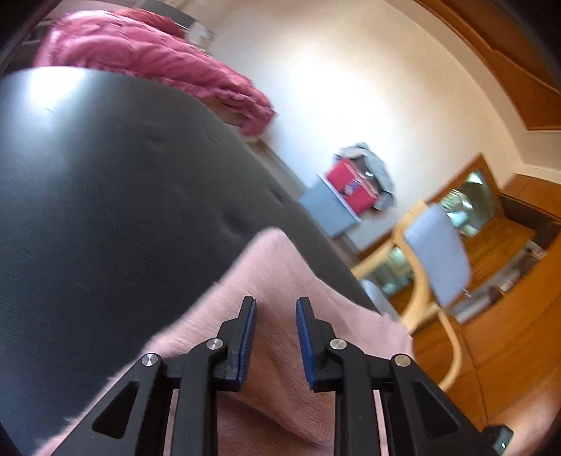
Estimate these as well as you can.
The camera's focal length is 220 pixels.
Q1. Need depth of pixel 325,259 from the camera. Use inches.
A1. Somewhere near 12.5 inches.

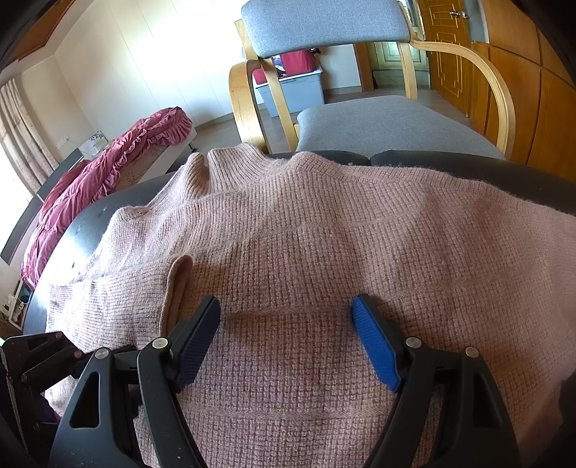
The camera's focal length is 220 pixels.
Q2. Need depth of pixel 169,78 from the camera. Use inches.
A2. Somewhere near 69.4 inches.

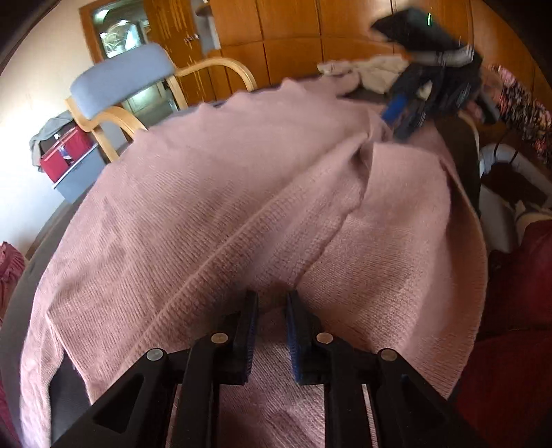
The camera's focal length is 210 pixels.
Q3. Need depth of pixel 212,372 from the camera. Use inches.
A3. Somewhere near 2.4 inches.

